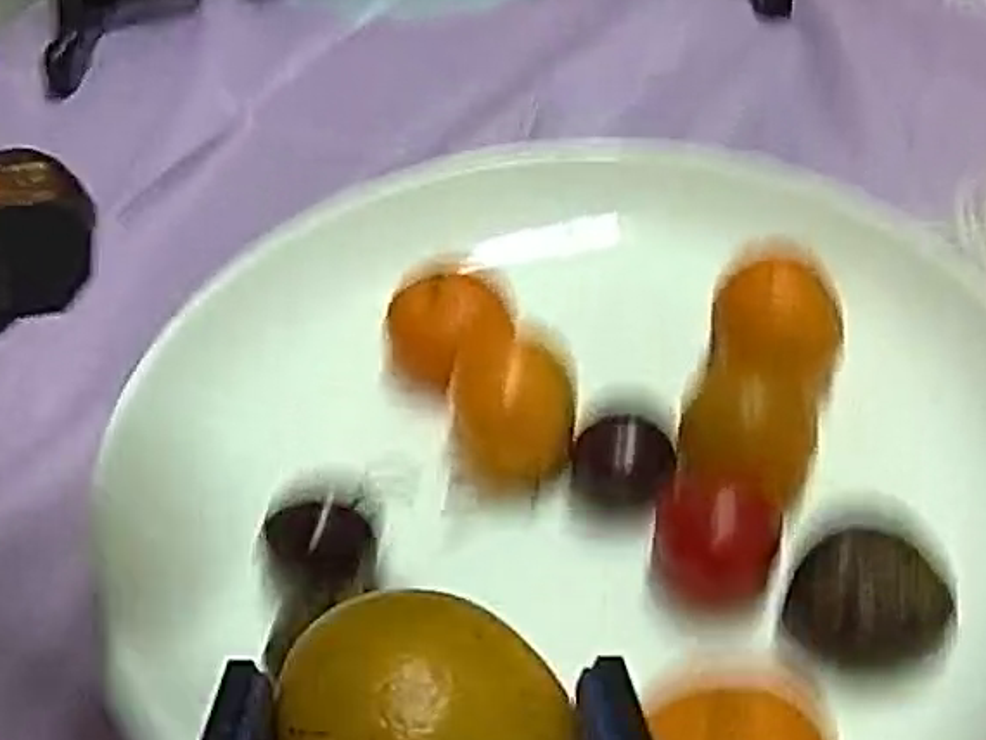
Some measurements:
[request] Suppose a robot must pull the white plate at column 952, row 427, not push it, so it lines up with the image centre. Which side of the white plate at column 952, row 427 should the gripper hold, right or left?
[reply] left
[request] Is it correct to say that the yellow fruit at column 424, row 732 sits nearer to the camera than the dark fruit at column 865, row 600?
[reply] yes
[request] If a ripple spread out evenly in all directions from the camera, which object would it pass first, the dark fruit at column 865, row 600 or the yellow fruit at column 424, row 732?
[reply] the yellow fruit
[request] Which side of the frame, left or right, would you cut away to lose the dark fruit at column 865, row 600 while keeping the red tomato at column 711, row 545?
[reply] right
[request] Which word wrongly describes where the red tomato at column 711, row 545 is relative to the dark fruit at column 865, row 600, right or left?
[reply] right
